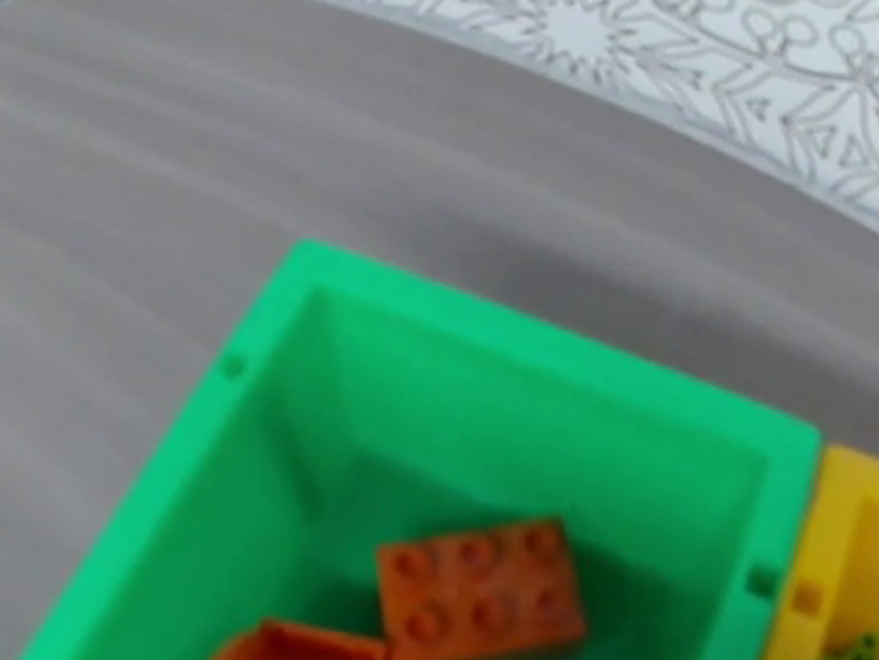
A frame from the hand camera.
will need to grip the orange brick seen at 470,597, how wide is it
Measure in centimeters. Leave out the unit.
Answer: 3.1
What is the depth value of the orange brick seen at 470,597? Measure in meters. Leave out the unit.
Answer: 0.196
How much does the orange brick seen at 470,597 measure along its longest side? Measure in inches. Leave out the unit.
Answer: 1.9
